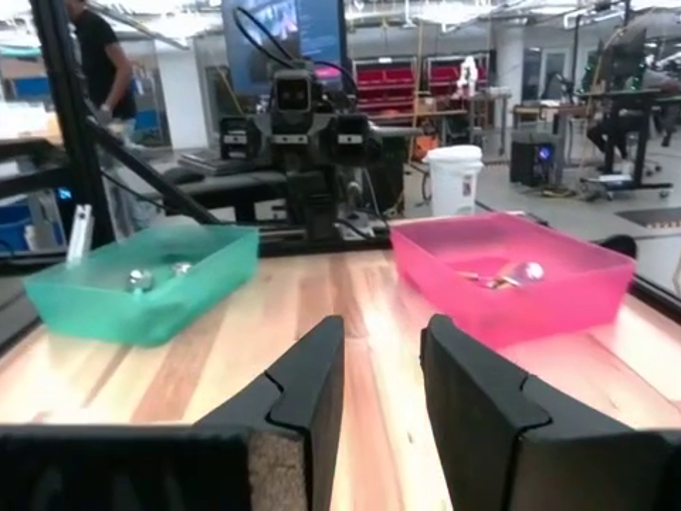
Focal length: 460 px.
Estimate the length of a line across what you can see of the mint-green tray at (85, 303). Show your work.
True size: about 27.6 cm
Edges: (48, 328), (257, 246)
Size in the image = sqrt((257 - 48)^2 + (328 - 246)^2) = 225 px
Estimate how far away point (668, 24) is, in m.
4.049
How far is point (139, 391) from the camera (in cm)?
41.1
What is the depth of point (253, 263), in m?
0.677
